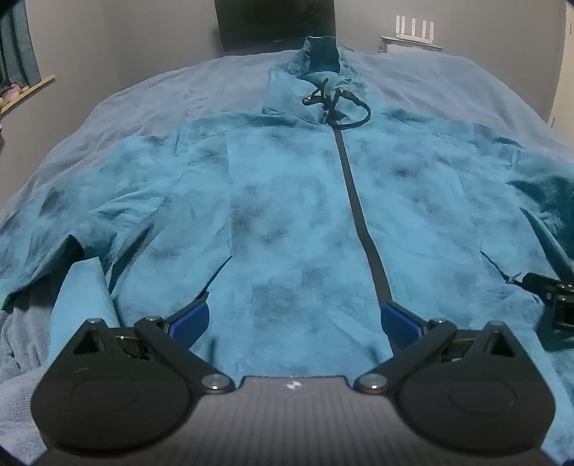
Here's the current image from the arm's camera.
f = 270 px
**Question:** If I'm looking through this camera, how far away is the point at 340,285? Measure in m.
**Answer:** It's 0.218 meters away.

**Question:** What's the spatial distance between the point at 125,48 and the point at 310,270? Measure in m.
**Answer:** Roughly 2.811 meters in a straight line.

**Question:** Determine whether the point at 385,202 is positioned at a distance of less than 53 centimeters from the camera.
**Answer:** yes

